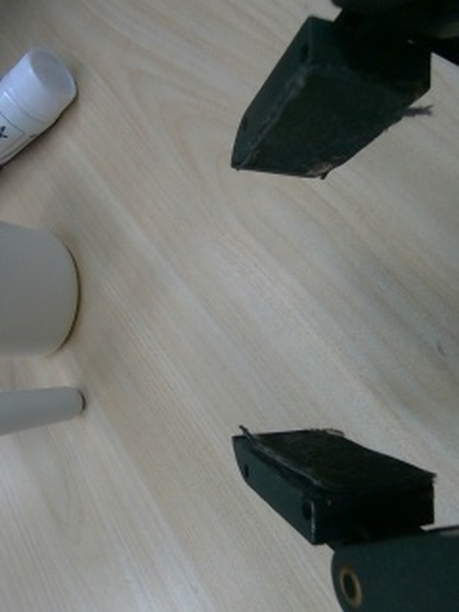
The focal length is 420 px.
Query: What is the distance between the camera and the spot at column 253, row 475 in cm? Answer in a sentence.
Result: Relative to the camera, the spot at column 253, row 475 sits at a depth of 8.4 cm.
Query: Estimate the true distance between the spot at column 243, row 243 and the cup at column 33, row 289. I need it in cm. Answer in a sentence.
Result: The 3D distance between the spot at column 243, row 243 and the cup at column 33, row 289 comes to 10.5 cm.
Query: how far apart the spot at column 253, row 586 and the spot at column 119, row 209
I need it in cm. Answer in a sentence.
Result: The segment joining the spot at column 253, row 586 and the spot at column 119, row 209 has a length of 17.4 cm.
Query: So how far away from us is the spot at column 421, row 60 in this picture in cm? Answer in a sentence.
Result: Along the camera's viewing axis, the spot at column 421, row 60 is 7.2 cm out.
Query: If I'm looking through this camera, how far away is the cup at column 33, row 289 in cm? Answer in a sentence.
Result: Seen from the camera, the cup at column 33, row 289 lies at a depth of 19.5 cm.
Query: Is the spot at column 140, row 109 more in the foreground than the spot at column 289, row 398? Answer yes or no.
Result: no
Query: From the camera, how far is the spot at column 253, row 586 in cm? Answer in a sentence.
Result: Relative to the camera, the spot at column 253, row 586 sits at a depth of 14.4 cm.
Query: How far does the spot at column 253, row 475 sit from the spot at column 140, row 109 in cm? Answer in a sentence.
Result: The segment joining the spot at column 140, row 109 and the spot at column 253, row 475 has a length of 18.0 cm.
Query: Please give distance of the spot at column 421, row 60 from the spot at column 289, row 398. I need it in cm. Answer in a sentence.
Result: The direct distance between the spot at column 421, row 60 and the spot at column 289, row 398 works out to 10.2 cm.
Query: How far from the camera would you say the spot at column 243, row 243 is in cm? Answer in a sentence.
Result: The distance from the camera to the spot at column 243, row 243 is 16.0 cm.
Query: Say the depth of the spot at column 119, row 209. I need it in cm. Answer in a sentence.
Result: The camera is separated from the spot at column 119, row 209 by 20.6 cm.
